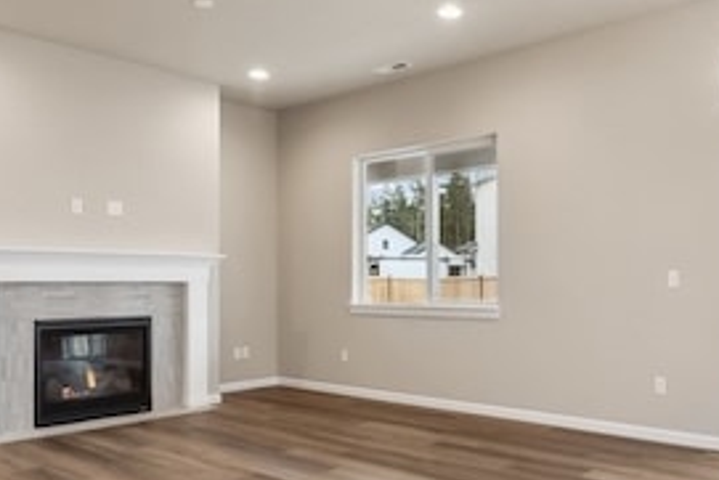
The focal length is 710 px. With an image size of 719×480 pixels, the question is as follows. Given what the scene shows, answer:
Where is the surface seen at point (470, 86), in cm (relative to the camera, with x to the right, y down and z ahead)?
(100, -132, 616)

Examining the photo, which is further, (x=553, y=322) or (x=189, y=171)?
(x=189, y=171)

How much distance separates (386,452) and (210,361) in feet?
8.60

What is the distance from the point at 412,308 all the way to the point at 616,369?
2.12 metres

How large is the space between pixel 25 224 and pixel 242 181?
2480 millimetres

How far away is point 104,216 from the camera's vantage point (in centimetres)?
619

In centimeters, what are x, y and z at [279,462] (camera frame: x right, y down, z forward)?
(-48, 141, 445)

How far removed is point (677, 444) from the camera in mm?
4514

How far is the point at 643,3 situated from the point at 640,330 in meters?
2.25

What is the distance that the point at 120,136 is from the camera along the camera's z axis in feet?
20.8

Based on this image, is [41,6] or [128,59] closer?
[41,6]

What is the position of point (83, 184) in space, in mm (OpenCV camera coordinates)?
(-2158, -418, 6086)

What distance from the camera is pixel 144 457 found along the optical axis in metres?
4.73

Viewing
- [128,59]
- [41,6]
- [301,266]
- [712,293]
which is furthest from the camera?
[301,266]

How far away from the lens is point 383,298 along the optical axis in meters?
7.03

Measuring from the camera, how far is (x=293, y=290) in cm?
777

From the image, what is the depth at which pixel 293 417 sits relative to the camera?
5.92m

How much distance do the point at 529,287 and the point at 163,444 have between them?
9.73 feet

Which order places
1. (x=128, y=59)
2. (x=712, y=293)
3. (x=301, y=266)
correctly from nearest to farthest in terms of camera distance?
(x=712, y=293) < (x=128, y=59) < (x=301, y=266)

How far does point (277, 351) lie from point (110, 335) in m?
2.12

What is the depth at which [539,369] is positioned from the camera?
542 cm

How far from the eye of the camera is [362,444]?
4900mm

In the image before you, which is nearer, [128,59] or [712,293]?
[712,293]
